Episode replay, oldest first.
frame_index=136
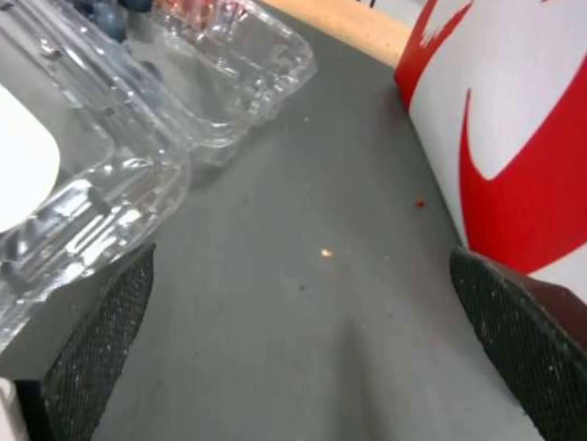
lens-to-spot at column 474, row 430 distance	14 cm
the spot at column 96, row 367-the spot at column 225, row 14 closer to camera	The spot at column 96, row 367
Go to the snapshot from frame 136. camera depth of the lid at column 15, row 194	10 cm
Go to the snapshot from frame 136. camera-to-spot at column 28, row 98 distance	12 cm
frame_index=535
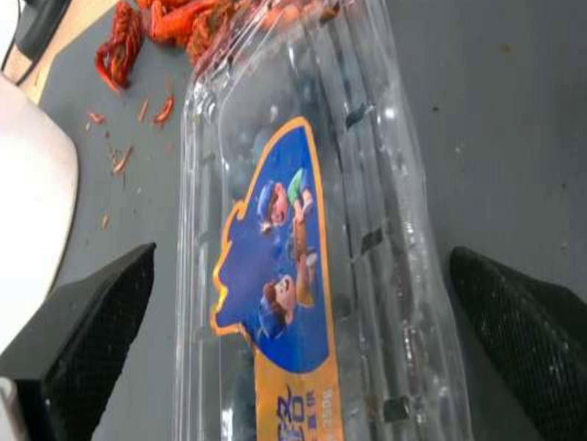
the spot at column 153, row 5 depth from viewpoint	28 cm
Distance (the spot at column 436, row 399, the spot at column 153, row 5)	28 cm
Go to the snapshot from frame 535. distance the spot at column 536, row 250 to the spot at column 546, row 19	7 cm
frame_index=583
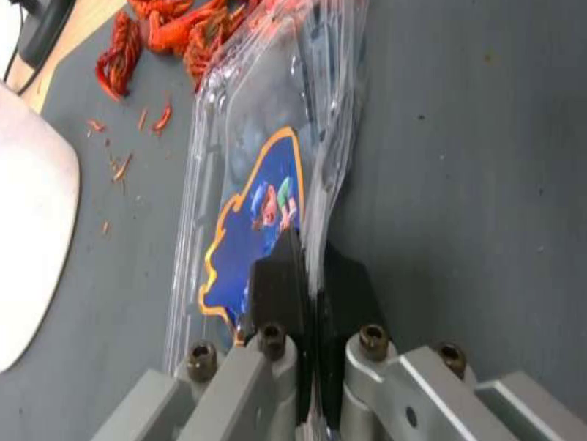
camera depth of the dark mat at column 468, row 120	14 cm
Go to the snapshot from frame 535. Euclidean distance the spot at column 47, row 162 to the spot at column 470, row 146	32 cm
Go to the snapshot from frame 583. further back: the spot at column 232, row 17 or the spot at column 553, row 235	The spot at column 232, row 17
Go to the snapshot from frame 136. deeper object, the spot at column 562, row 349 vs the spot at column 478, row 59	The spot at column 478, row 59
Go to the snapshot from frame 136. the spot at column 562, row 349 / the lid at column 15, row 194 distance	15 cm
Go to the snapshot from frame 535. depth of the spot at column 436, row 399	12 cm
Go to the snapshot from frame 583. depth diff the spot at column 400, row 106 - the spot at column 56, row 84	-31 cm
